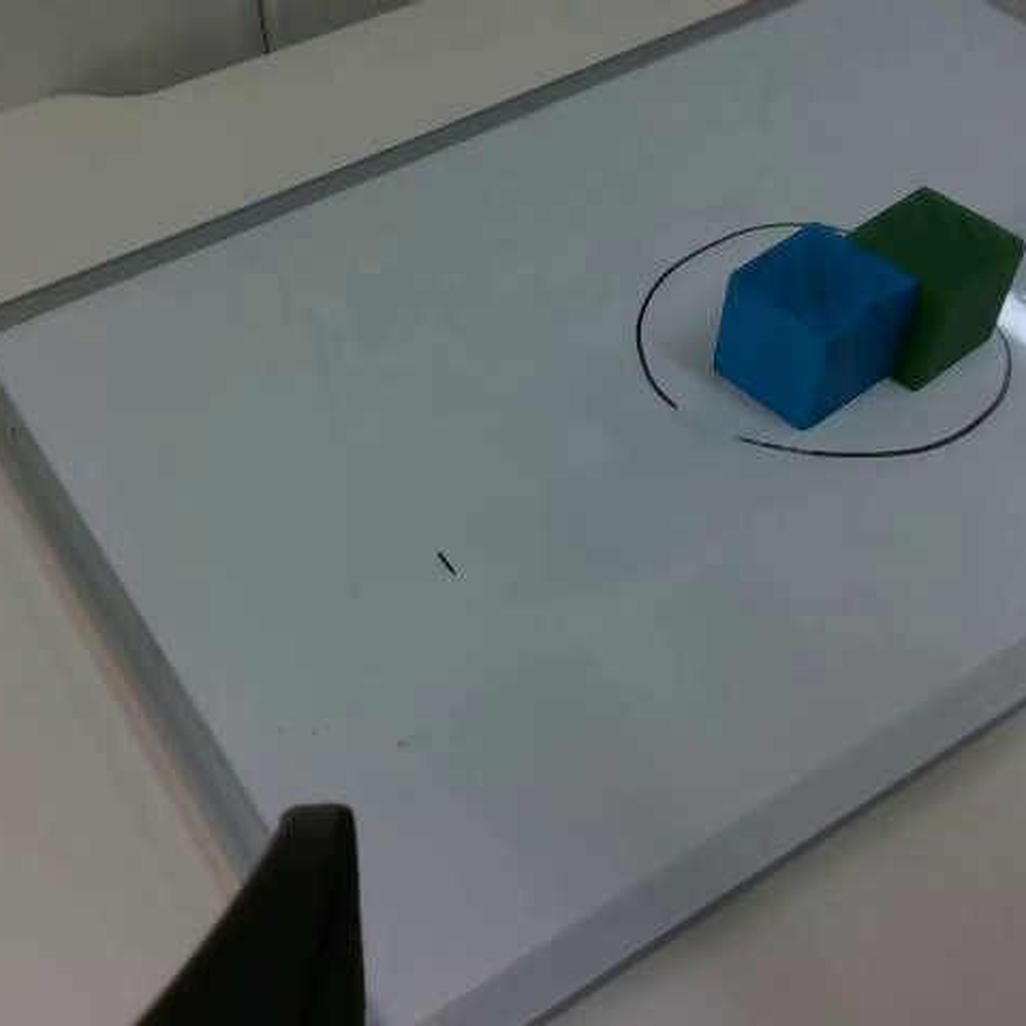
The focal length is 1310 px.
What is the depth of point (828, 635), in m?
0.46
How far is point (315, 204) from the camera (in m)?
0.64
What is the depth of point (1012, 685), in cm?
44.1
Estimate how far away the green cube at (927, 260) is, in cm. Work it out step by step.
Physical size ≈ 6.5 cm
Opposite edges: (894, 207), (979, 343)
Apparent size = sqrt((979 - 894)^2 + (343 - 207)^2) = 160 px
Depth = focal length * physical size / apparent size = 1310 * 6.5 / 160 = 53.2 cm
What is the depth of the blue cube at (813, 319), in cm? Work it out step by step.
Physical size ≈ 6.7 cm
Opposite edges: (763, 403), (857, 247)
Apparent size = sqrt((857 - 763)^2 + (403 - 247)^2) = 182 px
Depth = focal length * physical size / apparent size = 1310 * 6.7 / 182 = 48.2 cm
